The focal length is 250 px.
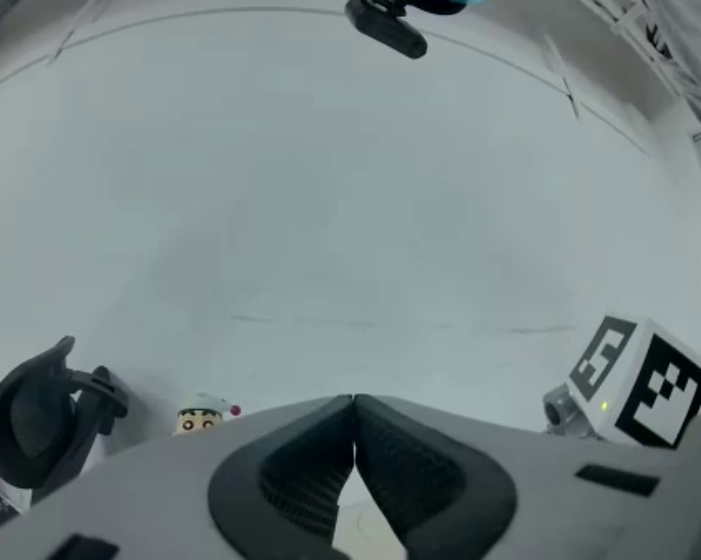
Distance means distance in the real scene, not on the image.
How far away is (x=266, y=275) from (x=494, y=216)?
627mm

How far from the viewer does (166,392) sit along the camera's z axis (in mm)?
487

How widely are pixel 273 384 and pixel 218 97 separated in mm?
766

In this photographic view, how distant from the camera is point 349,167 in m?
0.591

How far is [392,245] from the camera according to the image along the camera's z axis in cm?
59.2

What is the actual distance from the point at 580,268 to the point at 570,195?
10.56 inches

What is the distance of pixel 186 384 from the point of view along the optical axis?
0.497 m

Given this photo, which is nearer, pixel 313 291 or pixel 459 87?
pixel 313 291

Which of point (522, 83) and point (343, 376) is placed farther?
point (522, 83)

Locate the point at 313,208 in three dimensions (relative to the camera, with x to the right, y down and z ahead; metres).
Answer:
(-0.088, -0.168, 0.570)

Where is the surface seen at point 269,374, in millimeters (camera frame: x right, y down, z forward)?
(-180, 212, 528)

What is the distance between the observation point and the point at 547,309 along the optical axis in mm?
649

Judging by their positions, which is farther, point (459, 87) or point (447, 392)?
point (459, 87)

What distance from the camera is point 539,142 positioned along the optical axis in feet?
2.318

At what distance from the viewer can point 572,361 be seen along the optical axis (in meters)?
0.653

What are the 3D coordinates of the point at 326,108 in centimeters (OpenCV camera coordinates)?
(-6.5, -46.2, 59.5)

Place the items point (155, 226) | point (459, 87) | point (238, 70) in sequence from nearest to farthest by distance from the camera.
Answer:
point (155, 226) → point (238, 70) → point (459, 87)

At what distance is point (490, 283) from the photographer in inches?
24.58

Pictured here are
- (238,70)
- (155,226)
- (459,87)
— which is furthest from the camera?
(459,87)

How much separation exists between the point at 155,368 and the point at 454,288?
756 mm

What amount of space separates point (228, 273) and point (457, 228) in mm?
576

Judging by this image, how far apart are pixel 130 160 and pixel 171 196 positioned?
0.644ft

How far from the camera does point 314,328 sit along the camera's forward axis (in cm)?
55.0
